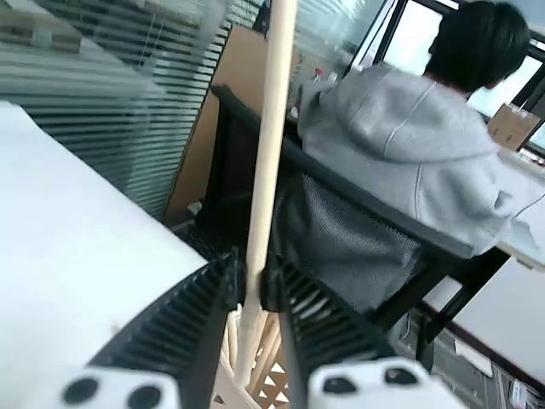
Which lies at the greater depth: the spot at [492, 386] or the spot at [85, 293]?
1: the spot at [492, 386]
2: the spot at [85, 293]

1

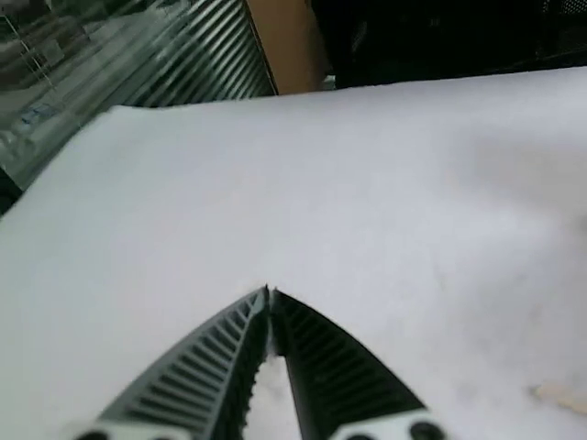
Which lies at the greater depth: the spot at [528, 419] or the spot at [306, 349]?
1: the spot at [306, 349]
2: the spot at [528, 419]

2

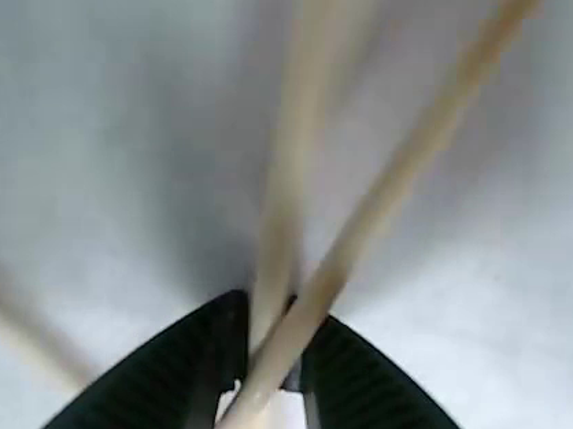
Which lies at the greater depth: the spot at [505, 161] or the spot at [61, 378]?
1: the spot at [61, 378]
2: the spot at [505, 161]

1

